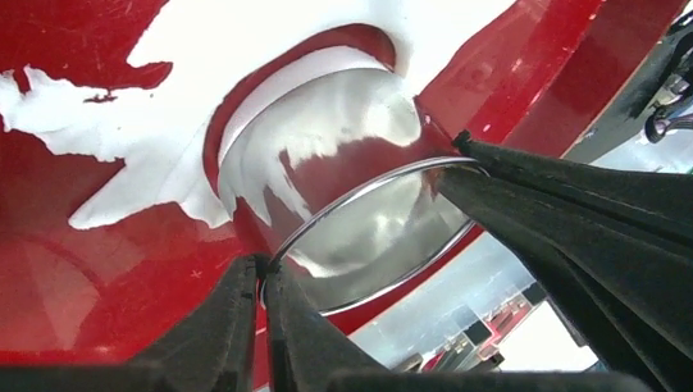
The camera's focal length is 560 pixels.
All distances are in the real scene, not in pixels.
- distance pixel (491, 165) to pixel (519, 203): 14mm
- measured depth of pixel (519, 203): 138mm
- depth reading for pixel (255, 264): 137mm
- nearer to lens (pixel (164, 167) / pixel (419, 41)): pixel (164, 167)
